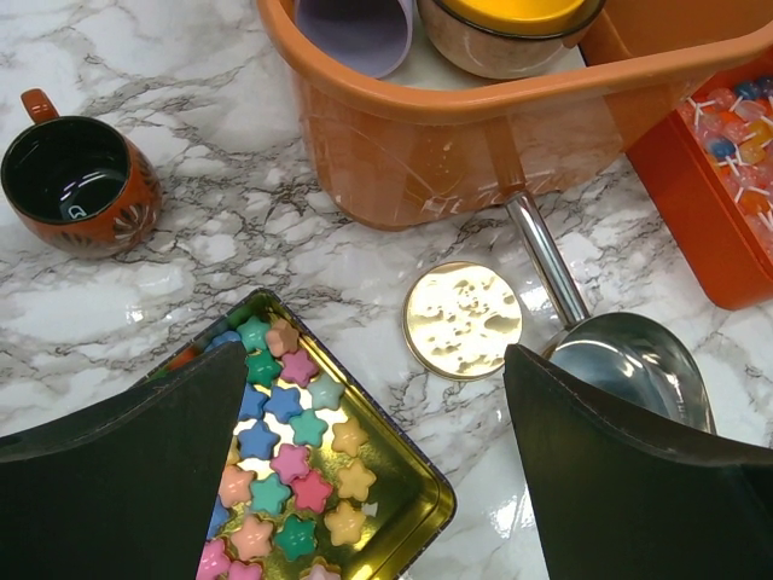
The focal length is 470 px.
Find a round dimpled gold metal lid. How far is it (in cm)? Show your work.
Location: (463, 319)
Edges: (429, 368), (493, 270)
Apparent span = √((493 − 429)² + (368 − 270)²) = 117 px
True span ≈ 8.5 cm
Distance = focal length × true span / apparent span = 470 × 8.5 / 117 = 34.1 cm
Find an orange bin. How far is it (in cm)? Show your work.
Location: (731, 265)
Edges: (674, 235), (732, 199)
Apparent span = √((732 − 674)² + (235 − 199)²) = 68 px
True span ≈ 5.1 cm
Distance = focal length × true span / apparent span = 470 × 5.1 / 68 = 35.2 cm
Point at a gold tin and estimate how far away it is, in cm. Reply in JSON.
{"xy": [408, 506], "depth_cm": 28.6}
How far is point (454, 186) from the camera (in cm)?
28.0
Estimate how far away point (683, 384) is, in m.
0.31
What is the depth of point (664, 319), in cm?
35.6
